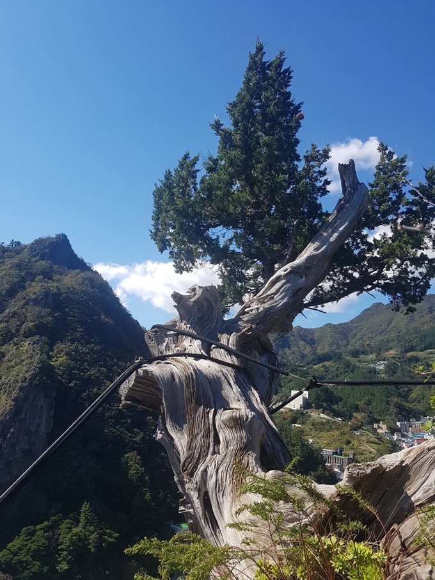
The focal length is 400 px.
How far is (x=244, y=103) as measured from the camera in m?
8.74

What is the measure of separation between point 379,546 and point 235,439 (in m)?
1.06

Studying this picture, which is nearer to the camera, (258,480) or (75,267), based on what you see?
(258,480)

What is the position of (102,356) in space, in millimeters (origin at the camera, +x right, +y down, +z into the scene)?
(-13714, 7984, 47531)

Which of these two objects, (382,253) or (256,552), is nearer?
(256,552)

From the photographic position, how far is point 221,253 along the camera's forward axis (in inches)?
287

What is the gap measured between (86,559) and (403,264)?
1055 inches

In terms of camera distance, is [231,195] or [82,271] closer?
[231,195]

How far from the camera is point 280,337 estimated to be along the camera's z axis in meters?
4.98

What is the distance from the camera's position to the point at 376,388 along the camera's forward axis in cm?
5519

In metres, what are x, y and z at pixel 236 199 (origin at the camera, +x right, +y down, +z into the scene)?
(0.32, -1.56, 6.85)

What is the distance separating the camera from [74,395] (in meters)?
40.4

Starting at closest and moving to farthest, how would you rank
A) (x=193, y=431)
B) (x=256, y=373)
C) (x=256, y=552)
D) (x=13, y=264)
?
(x=256, y=552) → (x=193, y=431) → (x=256, y=373) → (x=13, y=264)

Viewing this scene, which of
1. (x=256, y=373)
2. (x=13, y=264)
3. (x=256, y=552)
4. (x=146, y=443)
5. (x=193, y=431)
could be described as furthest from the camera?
(x=13, y=264)

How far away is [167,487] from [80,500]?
280 inches

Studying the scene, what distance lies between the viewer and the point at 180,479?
260 cm

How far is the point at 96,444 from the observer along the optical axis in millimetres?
35844

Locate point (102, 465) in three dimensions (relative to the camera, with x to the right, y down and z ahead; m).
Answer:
(-10.00, 15.24, 34.66)

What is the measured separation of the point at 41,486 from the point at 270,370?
33.2 meters

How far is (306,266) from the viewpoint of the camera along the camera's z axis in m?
4.64

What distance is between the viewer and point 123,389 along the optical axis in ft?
10.5

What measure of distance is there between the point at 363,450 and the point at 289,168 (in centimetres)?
3311

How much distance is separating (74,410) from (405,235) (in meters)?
39.6
